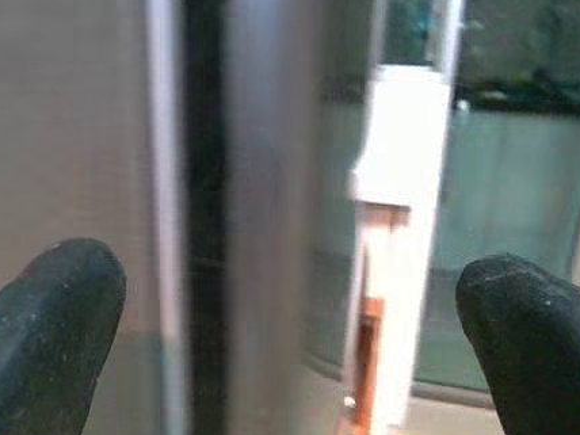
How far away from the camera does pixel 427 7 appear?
1.088 metres

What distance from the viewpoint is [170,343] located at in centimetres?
12.4

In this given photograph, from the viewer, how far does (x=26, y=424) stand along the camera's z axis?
6.0 centimetres

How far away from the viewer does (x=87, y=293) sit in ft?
0.256

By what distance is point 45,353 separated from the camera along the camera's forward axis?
63 mm

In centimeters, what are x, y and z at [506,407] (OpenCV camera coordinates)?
(3.3, 2.9, 8.8)

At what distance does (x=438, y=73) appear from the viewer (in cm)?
108.0

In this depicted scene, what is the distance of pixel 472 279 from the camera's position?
100mm

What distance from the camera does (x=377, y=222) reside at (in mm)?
650

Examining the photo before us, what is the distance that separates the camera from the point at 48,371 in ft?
0.209

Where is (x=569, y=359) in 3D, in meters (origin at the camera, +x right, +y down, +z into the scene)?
(0.034, 0.017, 0.070)
